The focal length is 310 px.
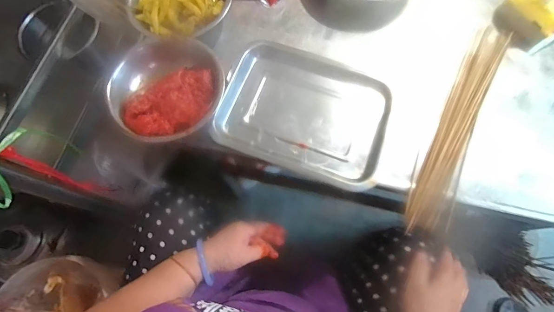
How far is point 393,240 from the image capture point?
485mm

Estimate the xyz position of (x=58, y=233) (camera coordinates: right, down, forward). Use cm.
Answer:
(-58.4, 20.7, 82.8)

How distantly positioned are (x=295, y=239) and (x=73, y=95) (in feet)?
2.234

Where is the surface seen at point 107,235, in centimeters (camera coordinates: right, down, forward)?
(-50.9, 23.9, 92.9)

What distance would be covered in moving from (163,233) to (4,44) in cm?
56.0

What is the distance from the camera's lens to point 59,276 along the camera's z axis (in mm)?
745

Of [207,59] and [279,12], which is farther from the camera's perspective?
[279,12]

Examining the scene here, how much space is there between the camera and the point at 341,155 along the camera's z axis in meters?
0.443

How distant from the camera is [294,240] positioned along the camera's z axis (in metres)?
0.952

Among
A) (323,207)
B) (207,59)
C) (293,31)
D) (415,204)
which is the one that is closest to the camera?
(415,204)

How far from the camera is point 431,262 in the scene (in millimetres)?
447

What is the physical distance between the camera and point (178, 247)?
0.496m

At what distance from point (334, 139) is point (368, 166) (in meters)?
0.061

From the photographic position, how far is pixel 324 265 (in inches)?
36.24

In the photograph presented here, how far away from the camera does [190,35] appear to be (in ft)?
1.525

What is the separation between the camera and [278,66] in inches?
19.43

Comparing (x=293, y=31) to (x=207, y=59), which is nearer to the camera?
(x=207, y=59)

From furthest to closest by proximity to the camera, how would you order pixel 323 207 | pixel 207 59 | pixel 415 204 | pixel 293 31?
pixel 323 207, pixel 293 31, pixel 207 59, pixel 415 204

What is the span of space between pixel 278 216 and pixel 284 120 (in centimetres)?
54.7

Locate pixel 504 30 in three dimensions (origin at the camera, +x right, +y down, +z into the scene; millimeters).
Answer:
(371, -204, 506)

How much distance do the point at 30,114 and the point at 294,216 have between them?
68.8cm

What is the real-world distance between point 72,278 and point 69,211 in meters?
0.218

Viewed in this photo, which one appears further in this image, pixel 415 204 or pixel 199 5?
pixel 199 5
